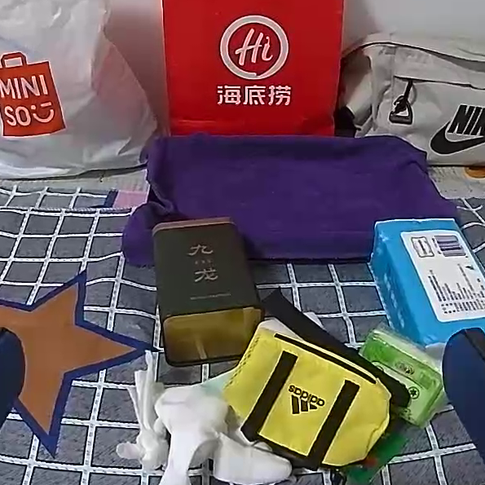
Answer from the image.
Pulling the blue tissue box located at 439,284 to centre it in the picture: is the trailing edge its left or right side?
Right.

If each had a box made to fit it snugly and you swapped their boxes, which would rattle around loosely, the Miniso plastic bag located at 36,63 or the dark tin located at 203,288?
The dark tin.

